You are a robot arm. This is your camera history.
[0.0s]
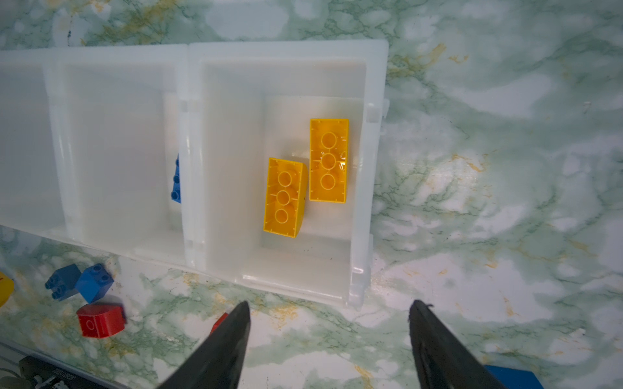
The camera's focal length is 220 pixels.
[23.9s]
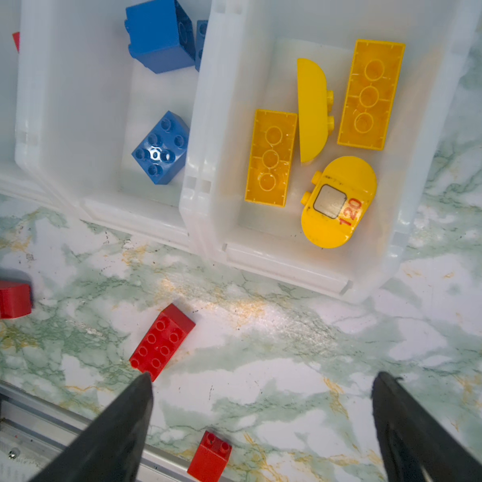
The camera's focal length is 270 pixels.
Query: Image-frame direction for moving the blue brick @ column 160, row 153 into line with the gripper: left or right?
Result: right
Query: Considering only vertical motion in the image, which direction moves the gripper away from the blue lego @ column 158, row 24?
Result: down
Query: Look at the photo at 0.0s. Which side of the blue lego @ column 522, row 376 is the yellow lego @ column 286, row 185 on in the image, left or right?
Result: left
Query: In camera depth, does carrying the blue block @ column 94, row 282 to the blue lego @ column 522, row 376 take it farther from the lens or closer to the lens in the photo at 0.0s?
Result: closer
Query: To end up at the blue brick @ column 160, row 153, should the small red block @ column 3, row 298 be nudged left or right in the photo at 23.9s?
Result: right
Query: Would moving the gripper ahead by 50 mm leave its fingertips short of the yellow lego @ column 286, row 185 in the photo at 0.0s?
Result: Yes
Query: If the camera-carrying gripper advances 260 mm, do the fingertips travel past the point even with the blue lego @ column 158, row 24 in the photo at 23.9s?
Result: Yes
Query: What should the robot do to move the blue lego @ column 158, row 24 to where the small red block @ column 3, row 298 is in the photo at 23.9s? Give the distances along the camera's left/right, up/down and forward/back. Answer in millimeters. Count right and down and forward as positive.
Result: (-194, +205, +85)
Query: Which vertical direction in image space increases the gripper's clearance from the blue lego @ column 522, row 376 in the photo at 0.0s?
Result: up
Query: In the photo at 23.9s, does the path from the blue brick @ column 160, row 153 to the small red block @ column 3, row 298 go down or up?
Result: down
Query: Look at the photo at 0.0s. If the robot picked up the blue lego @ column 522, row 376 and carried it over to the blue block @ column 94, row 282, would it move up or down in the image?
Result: up
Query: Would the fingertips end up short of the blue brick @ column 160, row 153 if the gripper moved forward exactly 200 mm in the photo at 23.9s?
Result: No
